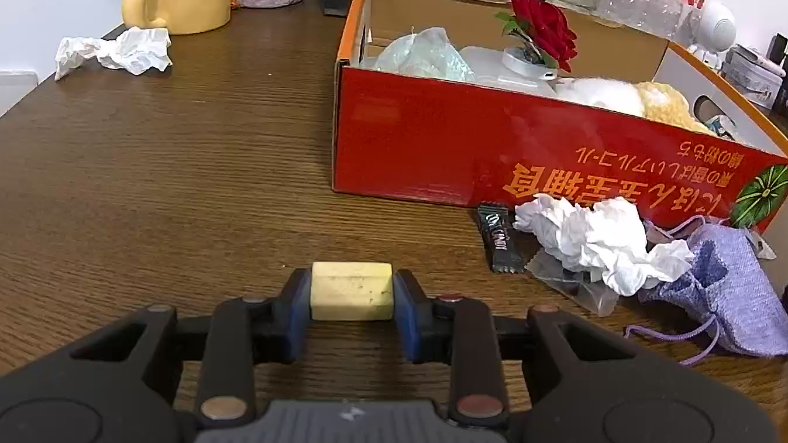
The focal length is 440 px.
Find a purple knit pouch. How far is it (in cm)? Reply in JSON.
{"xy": [708, 299], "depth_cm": 13.1}
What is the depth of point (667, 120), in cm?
23.3
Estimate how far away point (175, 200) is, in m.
0.208
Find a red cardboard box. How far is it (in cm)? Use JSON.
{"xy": [435, 141], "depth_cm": 19.3}
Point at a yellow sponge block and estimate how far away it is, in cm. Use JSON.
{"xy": [347, 291], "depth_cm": 14.3}
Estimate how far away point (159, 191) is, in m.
0.212
